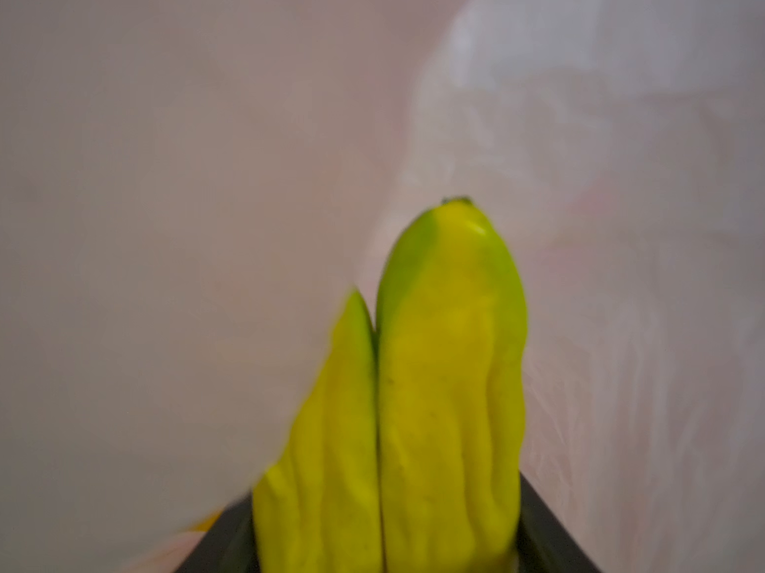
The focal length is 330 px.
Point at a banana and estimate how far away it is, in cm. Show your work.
Location: (449, 304)
Opposite edges: (379, 385), (521, 385)
Apparent size = 521 - 379 = 142 px
Physical size ≈ 2.8 cm
Distance = focal length × physical size / apparent size = 330 × 2.8 / 142 = 6.5 cm
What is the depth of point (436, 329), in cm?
6.5
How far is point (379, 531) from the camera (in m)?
0.07
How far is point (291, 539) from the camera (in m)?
0.07
